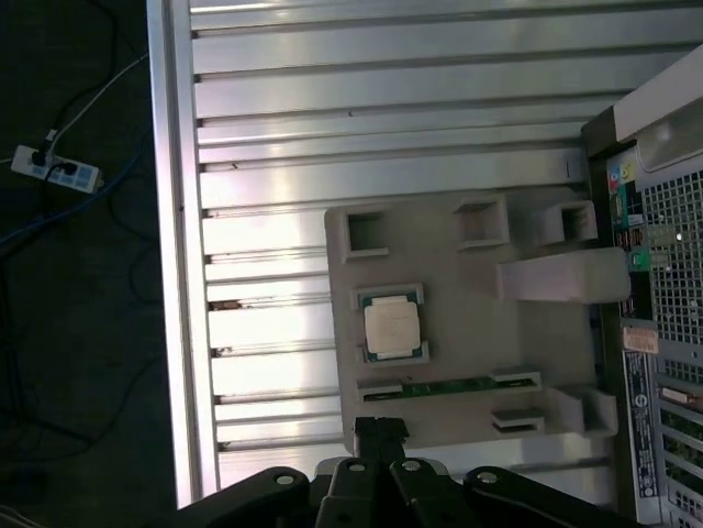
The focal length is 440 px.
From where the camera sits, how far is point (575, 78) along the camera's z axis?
1.254 feet

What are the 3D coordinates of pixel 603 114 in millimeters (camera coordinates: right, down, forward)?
(198, -121, 336)

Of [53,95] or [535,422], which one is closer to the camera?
[535,422]

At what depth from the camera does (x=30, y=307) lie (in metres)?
1.176

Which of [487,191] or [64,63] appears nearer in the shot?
[487,191]

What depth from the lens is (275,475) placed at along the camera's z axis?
0.105 metres

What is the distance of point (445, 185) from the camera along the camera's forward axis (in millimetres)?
377

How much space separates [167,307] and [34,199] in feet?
3.645

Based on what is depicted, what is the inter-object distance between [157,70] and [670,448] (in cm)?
52.4

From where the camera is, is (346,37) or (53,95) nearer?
(346,37)

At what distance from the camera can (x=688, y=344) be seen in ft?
0.946

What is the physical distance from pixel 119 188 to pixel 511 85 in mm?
1130

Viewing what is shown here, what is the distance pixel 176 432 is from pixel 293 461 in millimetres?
102

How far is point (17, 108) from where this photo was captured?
3.963ft

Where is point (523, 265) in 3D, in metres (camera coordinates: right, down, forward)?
(0.127, -0.004, 0.317)

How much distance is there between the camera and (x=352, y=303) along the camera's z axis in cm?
35.9

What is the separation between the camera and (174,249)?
1.213 feet

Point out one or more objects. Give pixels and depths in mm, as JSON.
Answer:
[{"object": "tray", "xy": [460, 287], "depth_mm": 367}, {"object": "cpu", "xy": [391, 327], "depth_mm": 350}]
